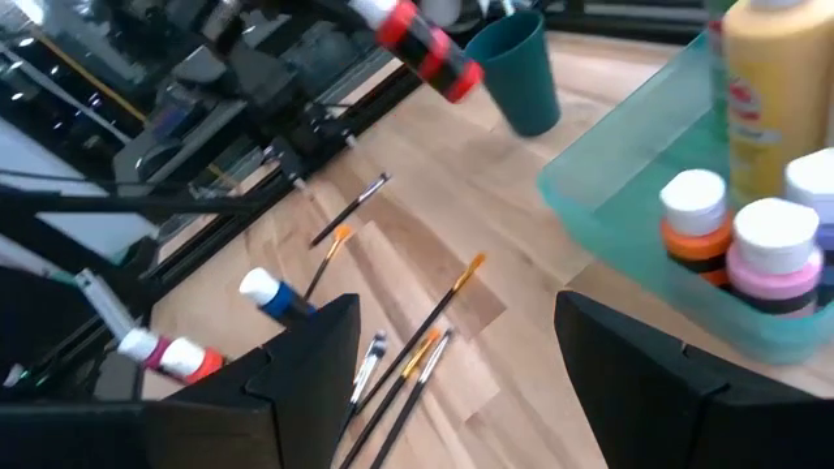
Q1. If the image is rotated 180 degrees, which side of the dark green cup does the white cap at x=693, y=194 end up on: right or left?
Options: right | left
A1. left

Q2. With equal real widths, which would appear wider in the image: the pink paint bottle at x=774, y=254 or the dark green cup?
Options: the dark green cup | the pink paint bottle
A2. the pink paint bottle

Q3. Dragging both straight at the camera, does the dark green cup reach it before the white cap at x=693, y=194?
Options: no | yes
A3. no

Q4. If the pink paint bottle at x=774, y=254 slid into the dark green cup, which way would the dark green cup get knocked from the camera's view, right or left?
Options: left | right
A4. left

Q5. Suppose the gripper grabbed at its current spot and missed the pink paint bottle at x=774, y=254; from the camera's view, was the miss to the left or right of the pink paint bottle at x=774, y=254?
Options: left | right
A5. left

